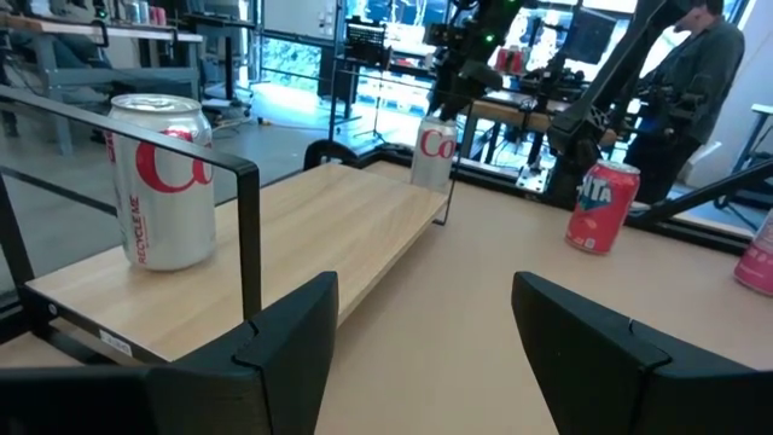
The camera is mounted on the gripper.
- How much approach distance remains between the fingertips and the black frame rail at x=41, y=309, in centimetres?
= 13.9
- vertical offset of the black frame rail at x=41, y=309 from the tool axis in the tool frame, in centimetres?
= down by 9.8
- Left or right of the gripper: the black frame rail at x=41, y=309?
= left
